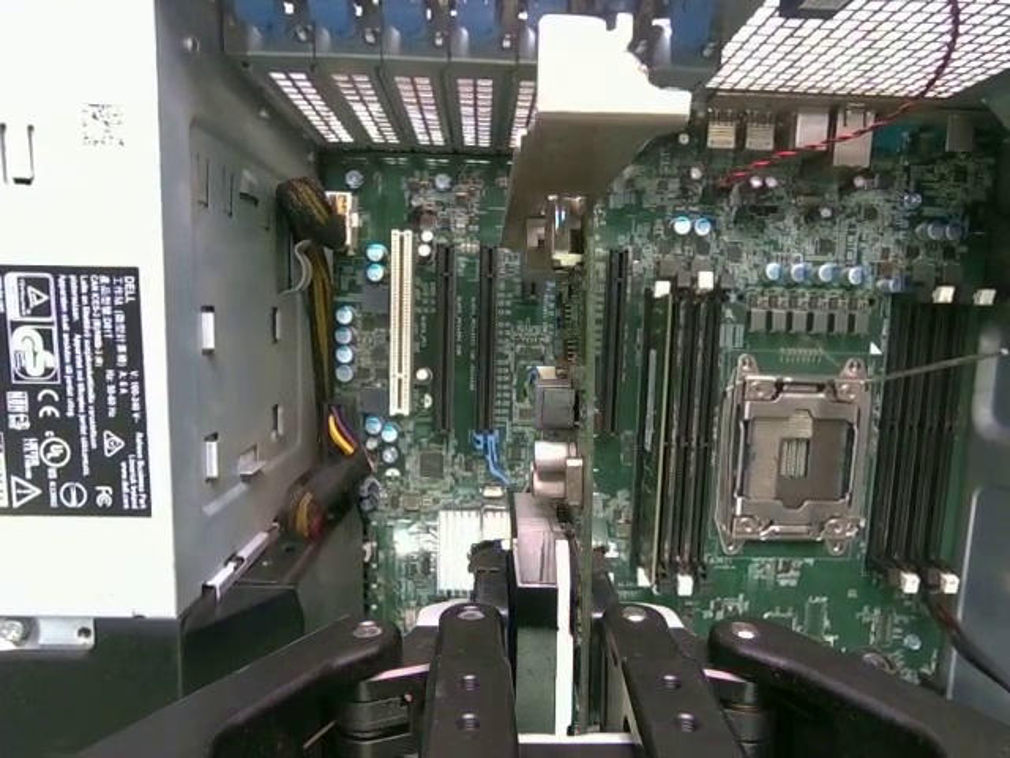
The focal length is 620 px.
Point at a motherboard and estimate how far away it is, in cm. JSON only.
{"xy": [777, 449], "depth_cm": 31.1}
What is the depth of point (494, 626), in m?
0.10
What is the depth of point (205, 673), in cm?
17.1
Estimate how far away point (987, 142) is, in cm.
30.0
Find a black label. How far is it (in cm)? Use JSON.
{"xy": [71, 346], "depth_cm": 15.6}
